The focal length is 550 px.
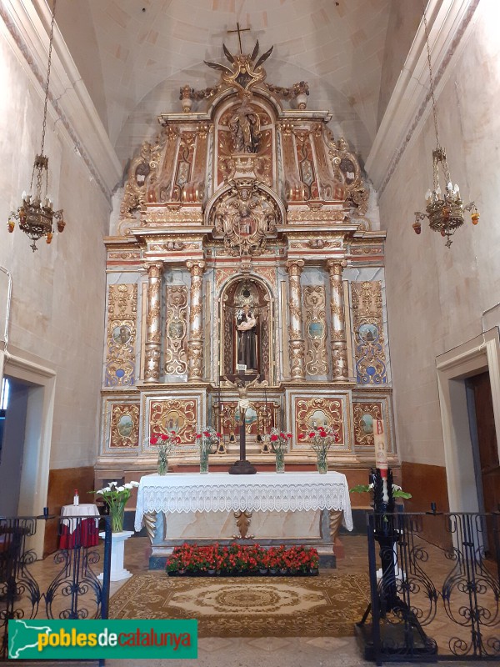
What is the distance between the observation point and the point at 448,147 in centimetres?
784

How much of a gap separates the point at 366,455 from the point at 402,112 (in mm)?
6367

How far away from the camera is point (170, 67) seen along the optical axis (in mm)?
12383

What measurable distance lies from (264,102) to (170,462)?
314 inches

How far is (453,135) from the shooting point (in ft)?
25.1

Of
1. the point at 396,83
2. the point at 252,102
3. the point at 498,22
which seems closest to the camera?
the point at 498,22

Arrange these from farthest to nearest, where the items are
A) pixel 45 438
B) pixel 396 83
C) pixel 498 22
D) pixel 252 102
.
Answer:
pixel 252 102 → pixel 396 83 → pixel 45 438 → pixel 498 22

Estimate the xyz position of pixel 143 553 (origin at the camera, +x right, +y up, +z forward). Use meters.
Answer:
(-1.60, -3.31, 8.27)

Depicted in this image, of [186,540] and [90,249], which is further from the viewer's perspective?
[90,249]

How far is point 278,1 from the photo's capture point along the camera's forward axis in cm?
1157

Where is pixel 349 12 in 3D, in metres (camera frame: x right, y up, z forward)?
(2.05, 6.61, 11.33)

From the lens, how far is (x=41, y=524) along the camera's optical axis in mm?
7973

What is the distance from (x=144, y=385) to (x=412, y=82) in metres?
7.04

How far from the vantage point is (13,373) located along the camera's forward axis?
7246 mm

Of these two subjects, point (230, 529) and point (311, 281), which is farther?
point (311, 281)

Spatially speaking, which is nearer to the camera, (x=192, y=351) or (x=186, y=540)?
(x=186, y=540)

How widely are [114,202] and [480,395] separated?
8591 mm

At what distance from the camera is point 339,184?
11.5m

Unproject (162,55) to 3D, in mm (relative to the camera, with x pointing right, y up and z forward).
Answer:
(-1940, 6134, 12125)

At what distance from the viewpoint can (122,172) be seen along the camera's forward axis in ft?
40.4

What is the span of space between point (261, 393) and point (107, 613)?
22.9 ft

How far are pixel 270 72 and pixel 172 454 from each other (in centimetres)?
883

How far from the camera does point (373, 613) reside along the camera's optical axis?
409cm
